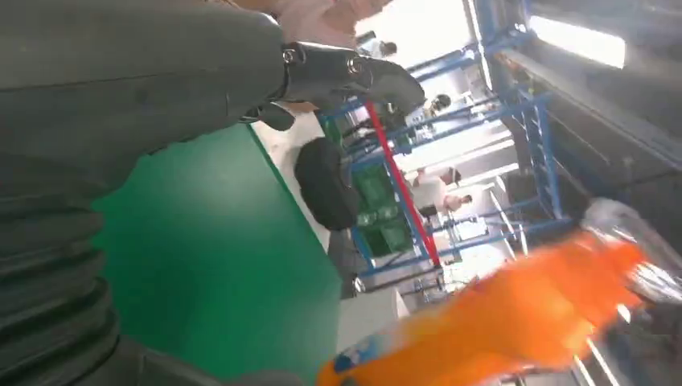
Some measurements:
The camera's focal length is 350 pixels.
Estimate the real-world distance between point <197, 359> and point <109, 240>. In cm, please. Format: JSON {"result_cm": 17.5}
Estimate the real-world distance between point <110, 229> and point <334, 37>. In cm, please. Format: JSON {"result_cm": 107.4}
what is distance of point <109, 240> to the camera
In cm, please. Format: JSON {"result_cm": 35.6}
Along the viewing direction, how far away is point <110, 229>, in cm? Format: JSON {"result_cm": 36.5}
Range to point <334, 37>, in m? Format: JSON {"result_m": 1.229}
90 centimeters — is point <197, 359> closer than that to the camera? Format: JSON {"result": true}
